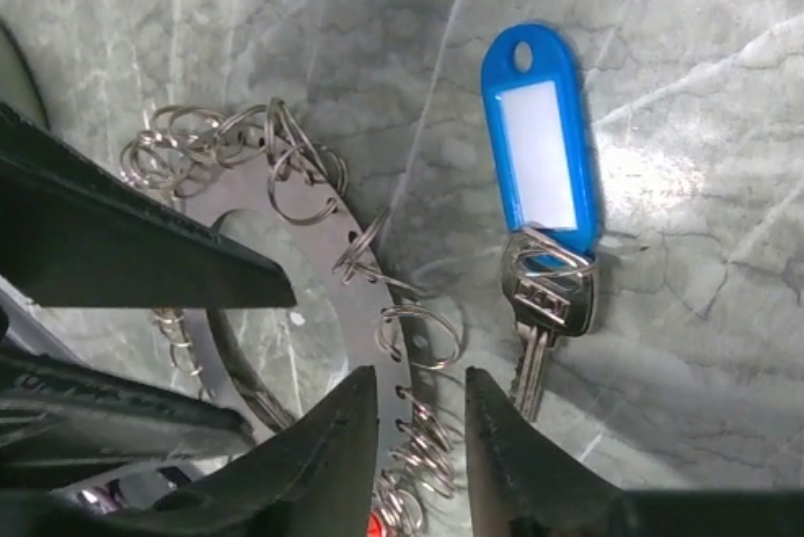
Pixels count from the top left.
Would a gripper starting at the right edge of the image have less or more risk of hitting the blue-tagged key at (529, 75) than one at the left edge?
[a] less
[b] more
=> [b] more
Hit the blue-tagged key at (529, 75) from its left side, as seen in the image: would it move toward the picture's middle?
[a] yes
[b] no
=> [b] no
